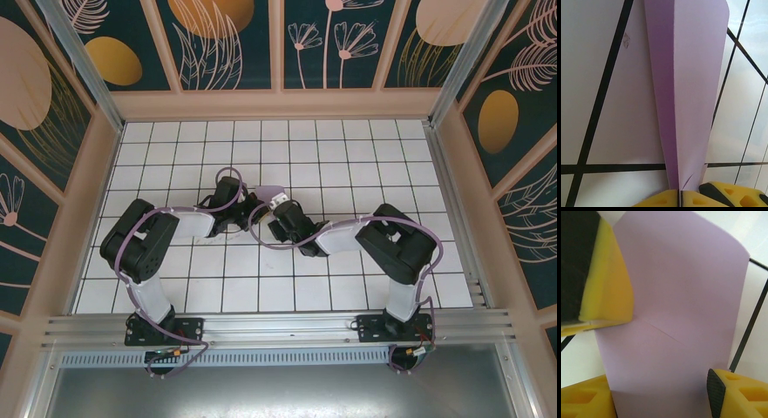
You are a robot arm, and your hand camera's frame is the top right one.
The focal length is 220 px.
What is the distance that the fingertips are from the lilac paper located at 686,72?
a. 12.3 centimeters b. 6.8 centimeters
b.
